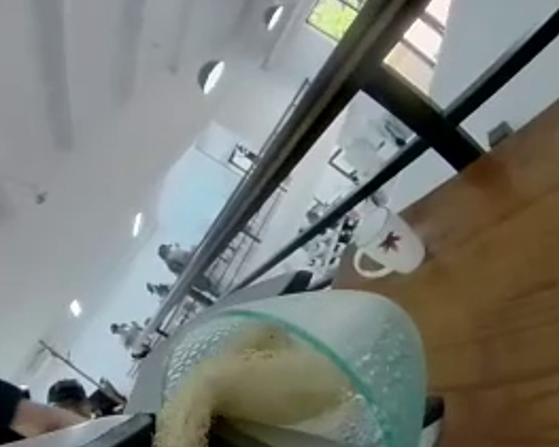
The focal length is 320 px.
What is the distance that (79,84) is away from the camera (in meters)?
3.197

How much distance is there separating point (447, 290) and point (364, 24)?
42.0 centimetres

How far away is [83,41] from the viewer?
2.887 metres

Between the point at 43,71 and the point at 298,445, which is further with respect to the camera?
the point at 43,71

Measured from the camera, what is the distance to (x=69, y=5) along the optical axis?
2428mm

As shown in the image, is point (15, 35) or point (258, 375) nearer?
point (258, 375)

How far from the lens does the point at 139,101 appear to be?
4.180 meters

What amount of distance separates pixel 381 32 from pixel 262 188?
1.553 feet

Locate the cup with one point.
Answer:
[330, 360]

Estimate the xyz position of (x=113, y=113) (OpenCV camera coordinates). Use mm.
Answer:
(-2245, -1613, 4034)

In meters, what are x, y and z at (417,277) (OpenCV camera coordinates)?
(0.219, 0.081, 0.509)

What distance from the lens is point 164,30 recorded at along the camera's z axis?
398.4cm

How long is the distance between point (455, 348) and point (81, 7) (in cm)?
391.3

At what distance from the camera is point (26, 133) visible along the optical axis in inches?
110.34

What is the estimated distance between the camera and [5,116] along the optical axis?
2.407m

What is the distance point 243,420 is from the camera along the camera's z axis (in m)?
0.090

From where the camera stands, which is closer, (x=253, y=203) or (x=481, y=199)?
(x=481, y=199)

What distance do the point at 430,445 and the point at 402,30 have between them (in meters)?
0.569
